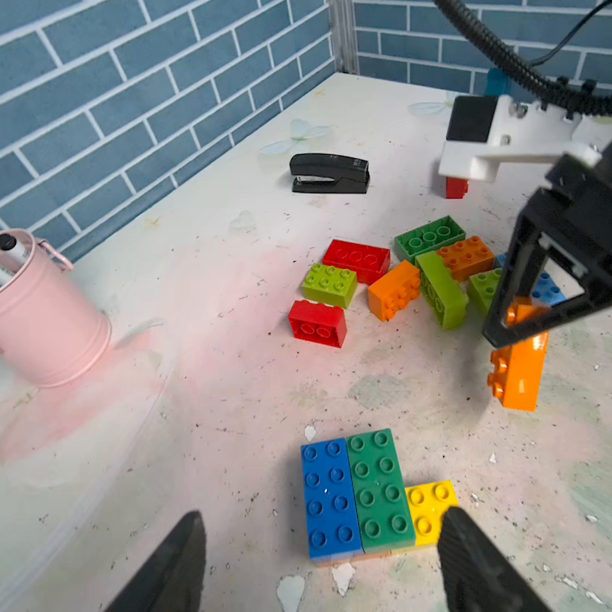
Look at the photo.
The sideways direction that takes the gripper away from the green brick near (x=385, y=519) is left.
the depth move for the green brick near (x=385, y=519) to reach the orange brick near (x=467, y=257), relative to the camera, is farther
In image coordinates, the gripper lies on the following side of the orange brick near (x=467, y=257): left.
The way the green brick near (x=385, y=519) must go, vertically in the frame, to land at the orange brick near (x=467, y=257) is up.
